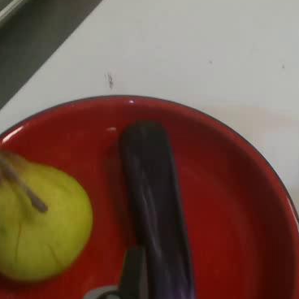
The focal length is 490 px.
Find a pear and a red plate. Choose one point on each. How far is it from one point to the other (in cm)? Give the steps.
Pear: at (28, 225), depth ≈ 28.7 cm
Red plate: at (244, 197), depth ≈ 37.0 cm
Offset across the image ≈ 14.0 cm
Depth offset = 37.0 - 28.7 = 8.3 cm
Distance = √(offset across the image² + depth offset²) = √(14.0² + 8.3²) = 16.3 cm
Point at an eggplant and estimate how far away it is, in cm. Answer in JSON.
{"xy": [158, 213], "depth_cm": 33.3}
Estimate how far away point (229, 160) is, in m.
0.376
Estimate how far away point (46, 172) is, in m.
0.308
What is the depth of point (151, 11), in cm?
49.1
